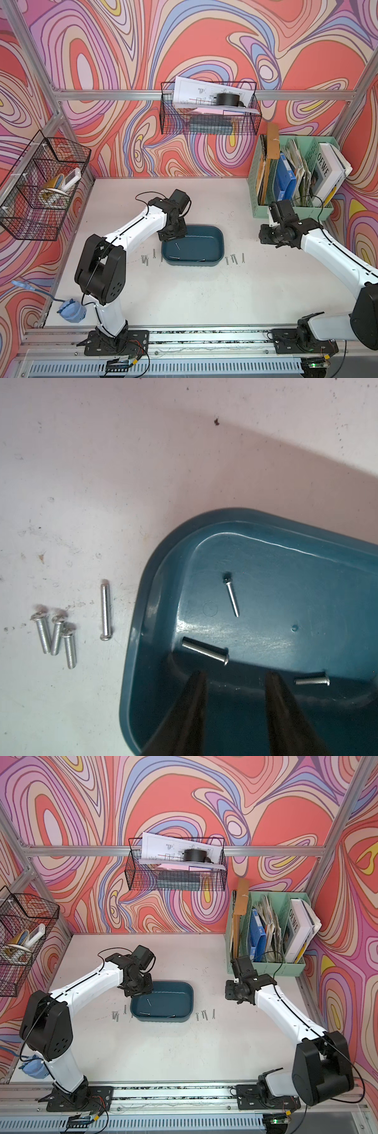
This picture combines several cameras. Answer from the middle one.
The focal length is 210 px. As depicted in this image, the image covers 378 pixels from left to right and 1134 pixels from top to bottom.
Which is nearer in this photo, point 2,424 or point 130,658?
point 130,658

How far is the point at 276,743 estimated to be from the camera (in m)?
0.067

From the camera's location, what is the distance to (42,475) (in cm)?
16.9

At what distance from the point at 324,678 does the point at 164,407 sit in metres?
0.255

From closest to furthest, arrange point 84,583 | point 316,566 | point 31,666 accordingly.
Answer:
point 316,566
point 84,583
point 31,666

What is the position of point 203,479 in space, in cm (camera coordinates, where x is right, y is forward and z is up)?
(1.1, 15.7, 6.1)

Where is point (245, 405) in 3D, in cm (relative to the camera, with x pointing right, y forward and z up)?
(4.0, 14.2, 10.6)

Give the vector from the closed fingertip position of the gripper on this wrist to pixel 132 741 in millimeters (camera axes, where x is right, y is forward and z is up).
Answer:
(-54, 49, -51)

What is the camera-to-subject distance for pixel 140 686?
14.9 centimetres

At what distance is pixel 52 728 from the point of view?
0.744ft

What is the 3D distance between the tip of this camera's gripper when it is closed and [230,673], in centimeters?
11.2

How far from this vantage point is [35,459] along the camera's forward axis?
0.167 meters

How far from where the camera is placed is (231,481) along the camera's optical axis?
0.155m

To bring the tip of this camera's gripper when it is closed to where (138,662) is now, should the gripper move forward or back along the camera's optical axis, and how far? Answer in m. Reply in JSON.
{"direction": "forward", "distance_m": 0.043}

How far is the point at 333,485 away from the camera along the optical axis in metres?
0.147

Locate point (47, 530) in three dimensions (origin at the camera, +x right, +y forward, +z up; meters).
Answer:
(-0.099, 0.179, 0.025)

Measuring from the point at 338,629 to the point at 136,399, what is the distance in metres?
0.236

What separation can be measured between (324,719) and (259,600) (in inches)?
5.38

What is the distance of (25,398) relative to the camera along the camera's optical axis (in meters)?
0.158

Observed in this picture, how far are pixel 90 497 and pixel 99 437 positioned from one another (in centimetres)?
3.9

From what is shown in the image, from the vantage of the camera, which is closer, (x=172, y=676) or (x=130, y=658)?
(x=130, y=658)

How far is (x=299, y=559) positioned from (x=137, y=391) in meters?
0.161

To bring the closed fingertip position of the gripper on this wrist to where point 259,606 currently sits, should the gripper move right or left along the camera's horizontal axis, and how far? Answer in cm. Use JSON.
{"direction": "right", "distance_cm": 4.0}

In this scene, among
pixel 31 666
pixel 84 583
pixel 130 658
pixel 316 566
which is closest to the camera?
pixel 130 658

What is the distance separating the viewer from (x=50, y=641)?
0.203 m

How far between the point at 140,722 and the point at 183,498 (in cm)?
14.8

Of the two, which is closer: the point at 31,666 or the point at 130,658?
the point at 130,658
